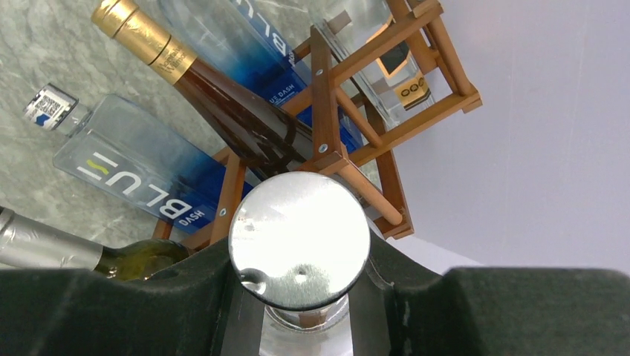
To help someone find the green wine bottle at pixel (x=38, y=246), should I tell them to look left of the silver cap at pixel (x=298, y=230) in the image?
yes
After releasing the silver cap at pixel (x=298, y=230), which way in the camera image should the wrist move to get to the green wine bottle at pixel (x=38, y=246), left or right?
left
